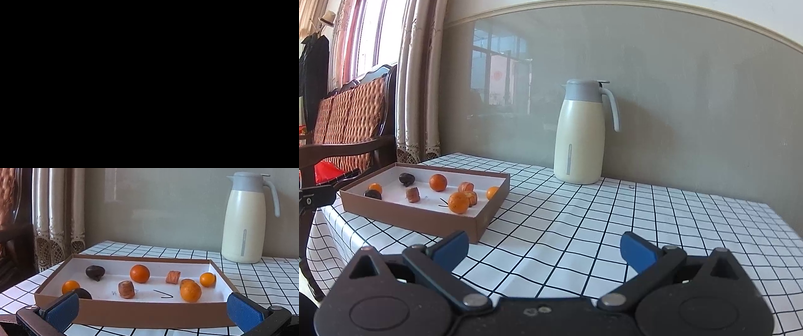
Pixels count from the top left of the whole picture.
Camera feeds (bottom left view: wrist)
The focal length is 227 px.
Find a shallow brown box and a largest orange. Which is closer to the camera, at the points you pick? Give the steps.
Shallow brown box: at (148, 317), depth ≈ 32.5 cm
Largest orange: at (190, 292), depth ≈ 40.2 cm
Depths: 32.5 < 40.2
Closer to the camera: shallow brown box
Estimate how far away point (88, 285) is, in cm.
46.2
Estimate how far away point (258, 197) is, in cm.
61.4
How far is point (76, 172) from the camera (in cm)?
77.9
